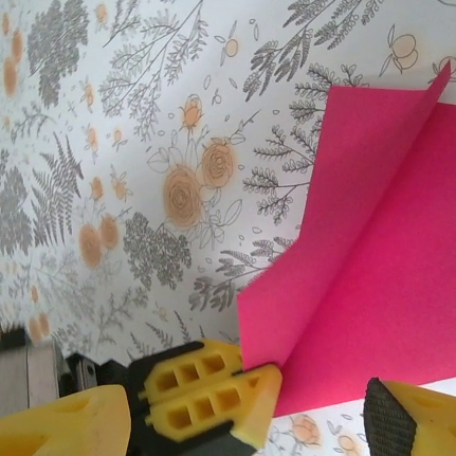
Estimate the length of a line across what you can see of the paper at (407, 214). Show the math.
True size ≈ 15.3 cm
Endpoints: (324, 405), (455, 106)
Size in pixels = √((455 - 324)² + (405 - 106)²) = 326 px
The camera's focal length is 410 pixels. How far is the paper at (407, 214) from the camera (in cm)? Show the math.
Distance = focal length · true size / size in pixels = 410 · 15.3 / 326 = 19.2 cm
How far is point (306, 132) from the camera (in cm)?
20.2
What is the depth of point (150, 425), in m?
0.181
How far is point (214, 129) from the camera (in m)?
0.247
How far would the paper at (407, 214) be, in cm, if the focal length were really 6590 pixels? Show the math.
Distance = focal length · true size / size in pixels = 6590 · 15.3 / 326 = 309.3 cm
